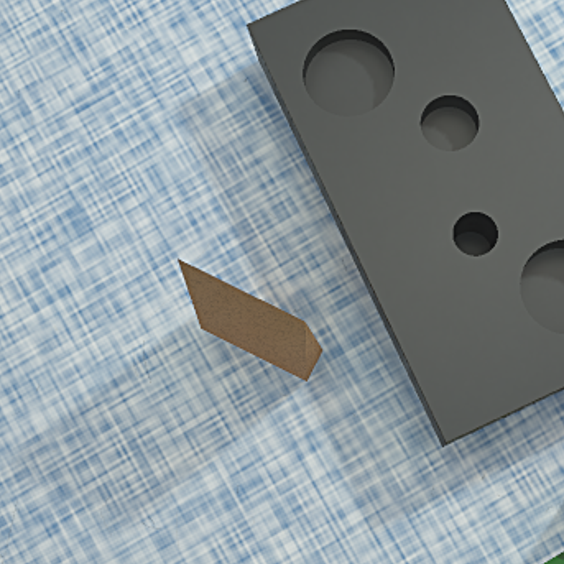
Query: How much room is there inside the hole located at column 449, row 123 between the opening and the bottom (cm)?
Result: 1.4 cm
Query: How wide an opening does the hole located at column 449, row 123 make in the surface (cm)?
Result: 2.4 cm
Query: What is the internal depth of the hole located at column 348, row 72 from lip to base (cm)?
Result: 1.0 cm
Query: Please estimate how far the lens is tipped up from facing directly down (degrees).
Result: 13 degrees
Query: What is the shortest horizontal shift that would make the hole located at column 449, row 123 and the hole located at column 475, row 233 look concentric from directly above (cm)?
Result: 4.8 cm
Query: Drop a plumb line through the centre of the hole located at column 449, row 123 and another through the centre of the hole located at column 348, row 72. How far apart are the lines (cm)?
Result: 4.8 cm
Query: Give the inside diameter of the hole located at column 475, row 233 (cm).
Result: 1.8 cm
